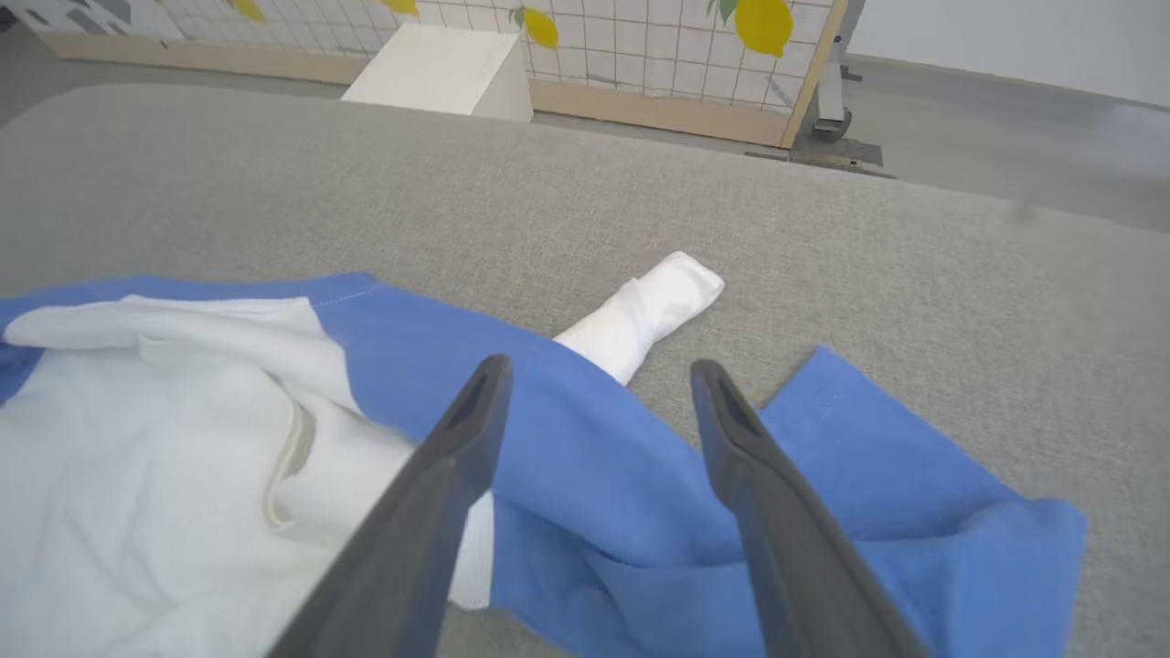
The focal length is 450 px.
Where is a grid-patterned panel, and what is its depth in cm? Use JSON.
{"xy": [641, 37], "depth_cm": 64.8}
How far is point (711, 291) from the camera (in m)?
0.209
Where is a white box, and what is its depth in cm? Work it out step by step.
Location: (439, 72)
Opposite edges: (370, 61), (526, 78)
Size in pixels = √((526 − 370)² + (78 − 61)²) = 157 px
Real size ≈ 24.4 cm
Depth = focal length × real size / size in pixels = 450 × 24.4 / 157 = 69.9 cm
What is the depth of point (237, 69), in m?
0.926
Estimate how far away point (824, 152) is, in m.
0.714
